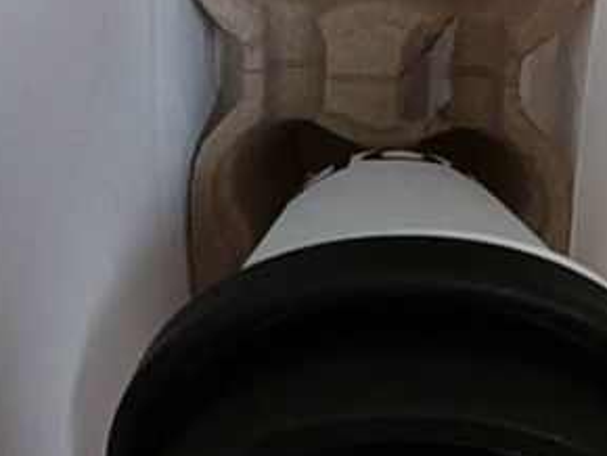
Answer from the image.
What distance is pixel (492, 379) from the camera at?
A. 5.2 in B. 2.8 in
B
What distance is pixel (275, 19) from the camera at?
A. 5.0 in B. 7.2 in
B
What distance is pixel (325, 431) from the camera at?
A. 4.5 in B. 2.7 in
B
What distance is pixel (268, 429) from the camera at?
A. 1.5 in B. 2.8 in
B
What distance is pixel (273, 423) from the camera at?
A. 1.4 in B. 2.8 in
B
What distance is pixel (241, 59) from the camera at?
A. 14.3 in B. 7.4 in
B
